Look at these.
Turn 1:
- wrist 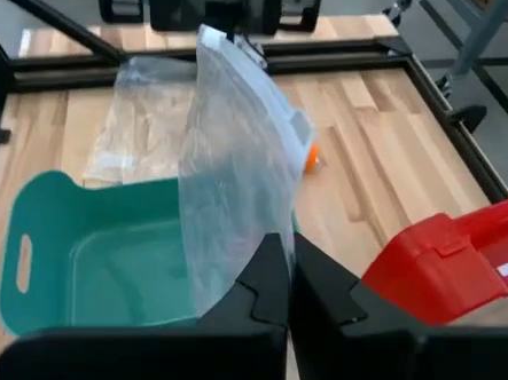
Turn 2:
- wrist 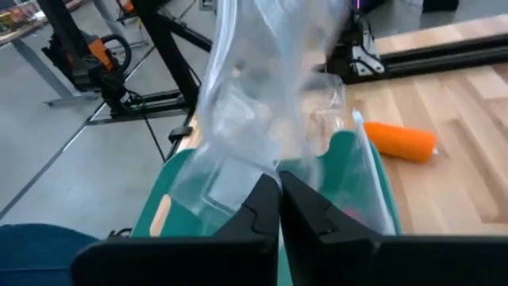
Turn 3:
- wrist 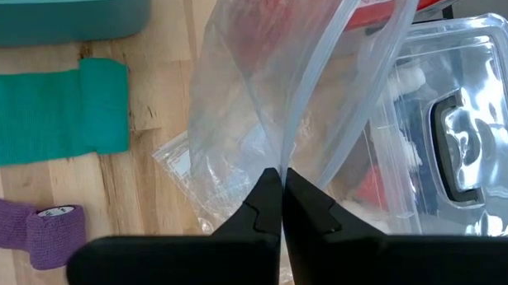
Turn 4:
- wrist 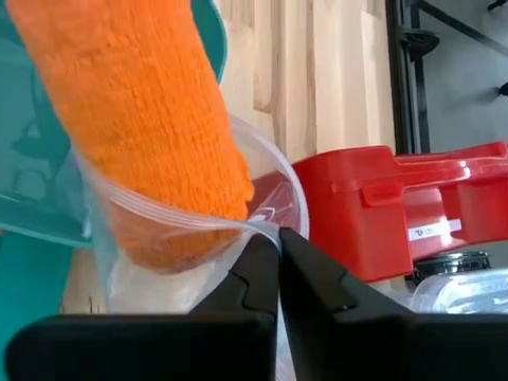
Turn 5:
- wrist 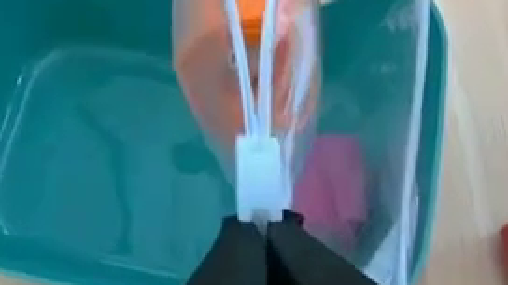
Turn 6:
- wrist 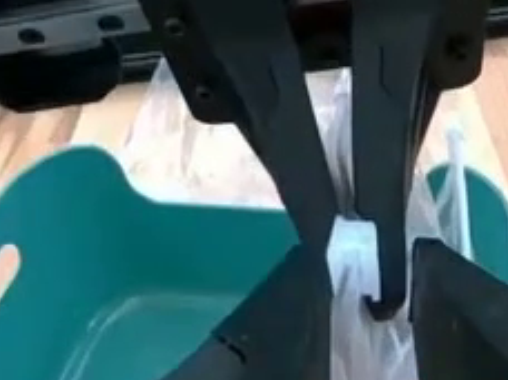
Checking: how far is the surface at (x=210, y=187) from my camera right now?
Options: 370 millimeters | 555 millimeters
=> 555 millimeters
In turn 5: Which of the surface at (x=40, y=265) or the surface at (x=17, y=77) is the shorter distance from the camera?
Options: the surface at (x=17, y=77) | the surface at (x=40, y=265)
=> the surface at (x=40, y=265)
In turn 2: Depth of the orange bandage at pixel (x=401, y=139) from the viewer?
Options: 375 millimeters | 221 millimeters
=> 375 millimeters
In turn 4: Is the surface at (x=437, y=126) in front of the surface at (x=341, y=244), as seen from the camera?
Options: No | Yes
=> No
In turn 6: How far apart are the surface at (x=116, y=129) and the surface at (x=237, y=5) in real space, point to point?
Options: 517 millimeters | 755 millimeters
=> 517 millimeters
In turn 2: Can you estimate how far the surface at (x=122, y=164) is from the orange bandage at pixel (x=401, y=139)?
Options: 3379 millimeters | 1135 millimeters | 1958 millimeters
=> 1958 millimeters
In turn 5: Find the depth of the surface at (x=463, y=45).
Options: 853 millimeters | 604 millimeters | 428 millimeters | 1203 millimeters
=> 428 millimeters
